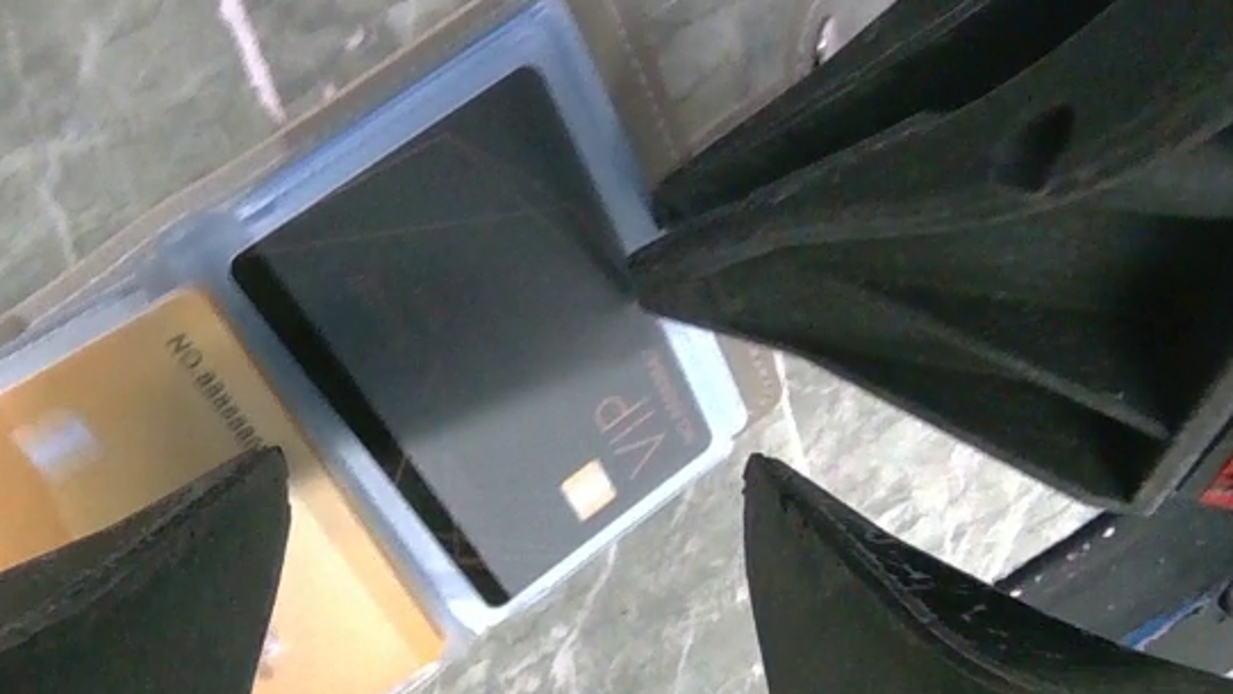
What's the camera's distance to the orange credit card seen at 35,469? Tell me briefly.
Maybe 14.3 cm.

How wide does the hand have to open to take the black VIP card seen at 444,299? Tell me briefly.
Maybe 5.3 cm.

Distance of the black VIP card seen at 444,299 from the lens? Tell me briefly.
About 15.5 cm.

